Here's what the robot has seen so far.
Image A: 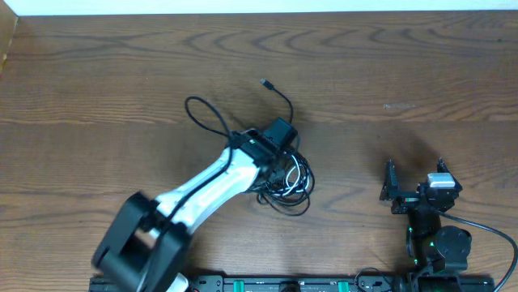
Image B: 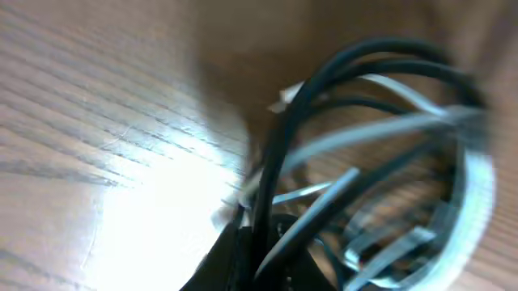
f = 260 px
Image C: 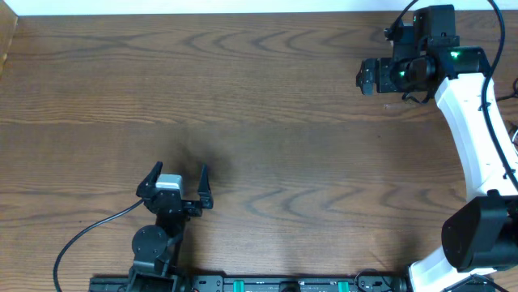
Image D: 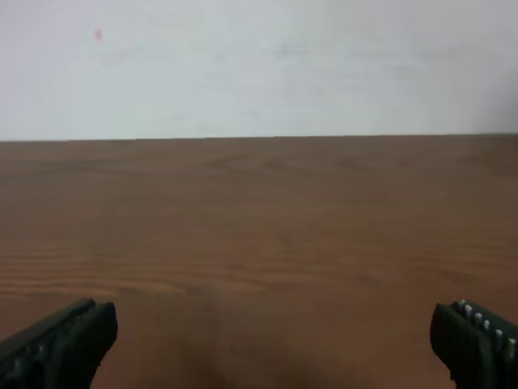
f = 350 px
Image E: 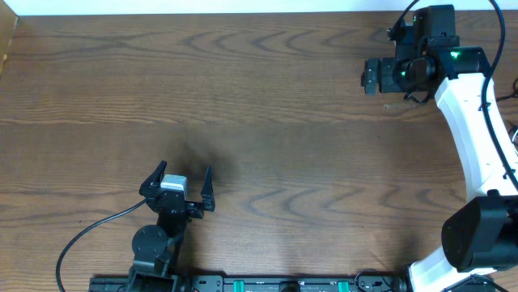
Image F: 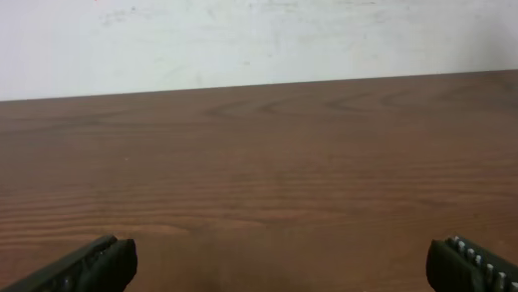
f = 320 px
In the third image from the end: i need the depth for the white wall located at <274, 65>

roughly 55.7 centimetres

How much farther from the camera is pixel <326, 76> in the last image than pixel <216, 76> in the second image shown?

49.2 centimetres

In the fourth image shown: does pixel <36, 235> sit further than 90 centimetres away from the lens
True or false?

false

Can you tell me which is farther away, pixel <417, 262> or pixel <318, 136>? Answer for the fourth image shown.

pixel <318, 136>

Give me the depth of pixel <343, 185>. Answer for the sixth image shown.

roughly 36.5 centimetres

